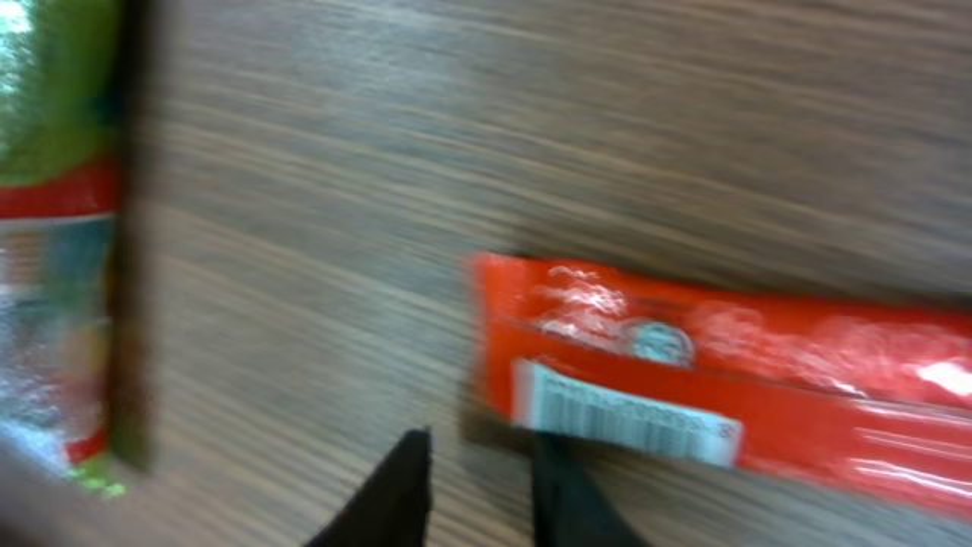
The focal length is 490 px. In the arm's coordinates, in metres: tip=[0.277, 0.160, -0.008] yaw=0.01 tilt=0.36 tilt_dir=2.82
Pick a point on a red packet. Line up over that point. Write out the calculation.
Red packet: pixel (795, 388)
Going straight down, the gripper lands at: (490, 435)
Gap right in the picture ≈ 0.049 m
Gap up in the picture ≈ 0.025 m
Picture right, in the arm's axes = (cos(yaw), sin(yaw)) = (cos(0.01), sin(0.01)) = (1.000, 0.010)
Picture up, in the arm's axes = (-sin(yaw), cos(yaw)) = (-0.010, 1.000)
Move = gap right × picture right + gap up × picture up = 0.049 × (1.000, 0.010) + 0.025 × (-0.010, 1.000) = (0.049, 0.025) m
Target = tip + move = (0.277, 0.160) + (0.049, 0.025) = (0.326, 0.185) m
Length of the move = √(0.049² + 0.025²) = 0.055 m
Lined up to begin with (within 0.02 m)? 0.055 ≥ 0.02, so no
